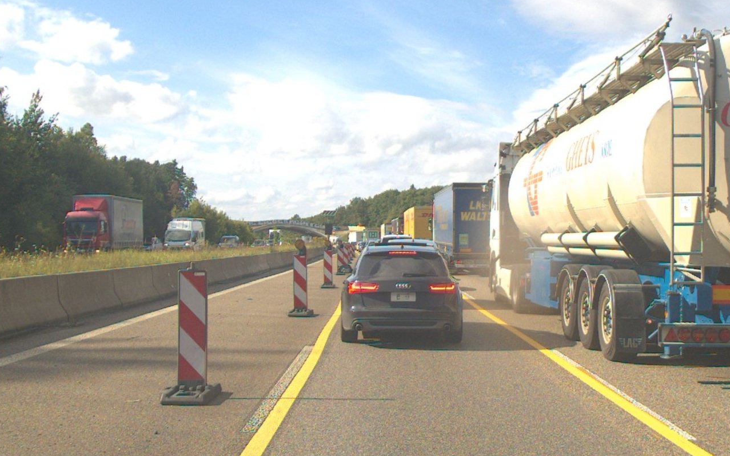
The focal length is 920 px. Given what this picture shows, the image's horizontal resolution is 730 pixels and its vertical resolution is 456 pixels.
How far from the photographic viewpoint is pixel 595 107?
14.2 m

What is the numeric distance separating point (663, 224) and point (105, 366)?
682cm

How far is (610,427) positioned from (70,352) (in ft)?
25.7

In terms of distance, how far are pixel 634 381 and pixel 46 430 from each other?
6074 mm

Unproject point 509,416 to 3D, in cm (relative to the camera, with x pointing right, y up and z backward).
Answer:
(128, -159, -808)

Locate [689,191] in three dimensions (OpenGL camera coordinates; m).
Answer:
(3.49, 0.37, -9.74)

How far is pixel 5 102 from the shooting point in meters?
72.5

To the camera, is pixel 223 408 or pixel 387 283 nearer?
pixel 223 408

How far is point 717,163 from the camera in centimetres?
963

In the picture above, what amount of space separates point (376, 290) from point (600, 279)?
3.20m

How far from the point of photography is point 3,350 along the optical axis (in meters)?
12.8

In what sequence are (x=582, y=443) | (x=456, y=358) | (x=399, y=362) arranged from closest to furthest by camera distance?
(x=582, y=443)
(x=399, y=362)
(x=456, y=358)

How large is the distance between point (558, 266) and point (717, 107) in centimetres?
655

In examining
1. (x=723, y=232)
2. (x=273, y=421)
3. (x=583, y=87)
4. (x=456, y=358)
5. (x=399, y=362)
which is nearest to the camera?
(x=273, y=421)

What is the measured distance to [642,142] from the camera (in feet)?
34.0

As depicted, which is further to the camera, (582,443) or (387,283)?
(387,283)

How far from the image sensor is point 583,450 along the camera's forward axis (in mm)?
6869

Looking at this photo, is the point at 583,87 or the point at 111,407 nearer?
the point at 111,407

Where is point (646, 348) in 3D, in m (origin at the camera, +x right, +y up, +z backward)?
(3.48, -1.41, -11.21)

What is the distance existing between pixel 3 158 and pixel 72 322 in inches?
2106

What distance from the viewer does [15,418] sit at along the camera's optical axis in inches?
313

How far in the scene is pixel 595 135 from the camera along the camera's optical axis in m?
12.8

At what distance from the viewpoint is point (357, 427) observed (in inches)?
301
